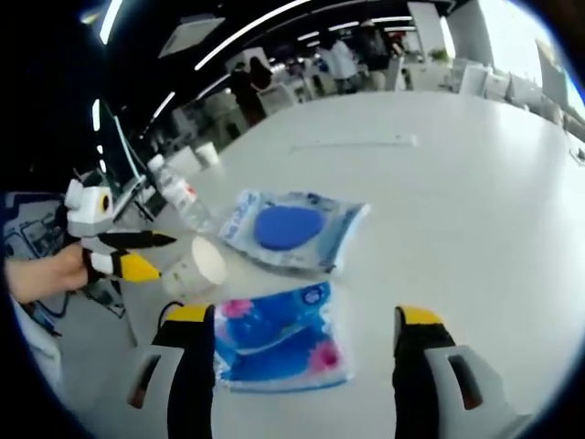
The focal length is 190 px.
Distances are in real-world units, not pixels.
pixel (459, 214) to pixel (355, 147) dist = 0.259 m
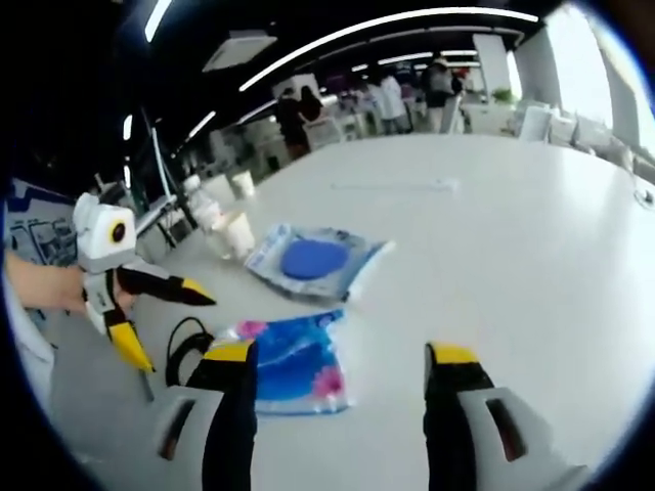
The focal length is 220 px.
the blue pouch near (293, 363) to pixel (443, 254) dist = 0.211 m
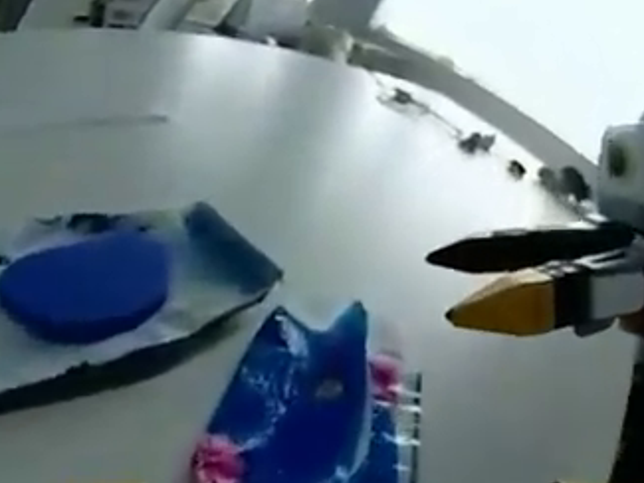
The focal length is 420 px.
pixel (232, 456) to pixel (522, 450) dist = 0.204 m
